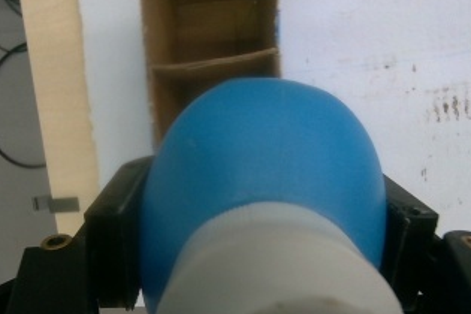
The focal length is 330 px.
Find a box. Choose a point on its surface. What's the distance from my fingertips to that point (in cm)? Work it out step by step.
Where the fingertips would meet: at (240, 190), depth ≈ 11.4 cm
Box: at (208, 27), depth ≈ 39.1 cm
Forward = object depth − fingertip depth = 39.1 − 11.4 = 27.7 cm
Right of the fingertips ≈ -1.4 cm
Down from the fingertips ≈ -17.9 cm
Total distance = √(forward² + right² + down²) = √(27.7² + (-1.4)² + (-17.9)²) = 33.0 cm
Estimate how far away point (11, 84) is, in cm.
112.7
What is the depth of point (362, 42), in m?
0.38
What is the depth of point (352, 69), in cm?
38.7
